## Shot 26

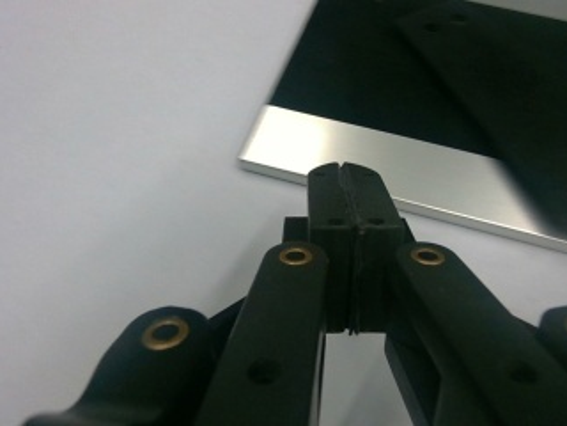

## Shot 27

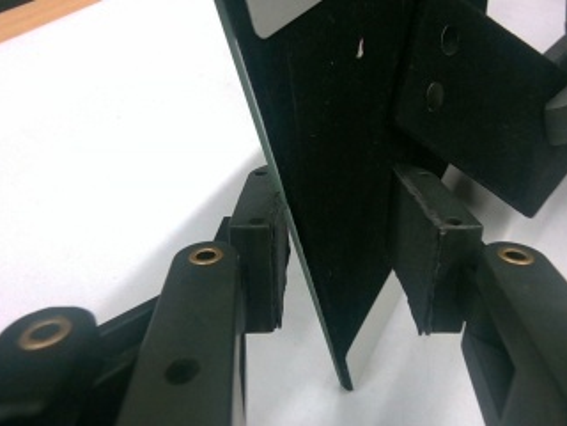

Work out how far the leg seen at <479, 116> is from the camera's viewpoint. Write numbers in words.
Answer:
fourteen centimetres
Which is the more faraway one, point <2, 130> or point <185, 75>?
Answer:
point <185, 75>
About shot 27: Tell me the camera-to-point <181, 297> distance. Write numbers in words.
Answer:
six centimetres
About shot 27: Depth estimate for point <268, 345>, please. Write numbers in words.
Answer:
sixteen centimetres
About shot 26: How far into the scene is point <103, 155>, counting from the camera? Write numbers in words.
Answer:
fifteen centimetres
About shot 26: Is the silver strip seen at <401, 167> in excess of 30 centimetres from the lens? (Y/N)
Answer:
N
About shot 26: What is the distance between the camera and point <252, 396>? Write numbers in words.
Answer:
five centimetres
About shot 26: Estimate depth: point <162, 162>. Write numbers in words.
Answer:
fifteen centimetres
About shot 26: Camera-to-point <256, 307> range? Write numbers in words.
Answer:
six centimetres
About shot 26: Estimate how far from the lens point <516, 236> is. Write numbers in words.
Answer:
thirteen centimetres
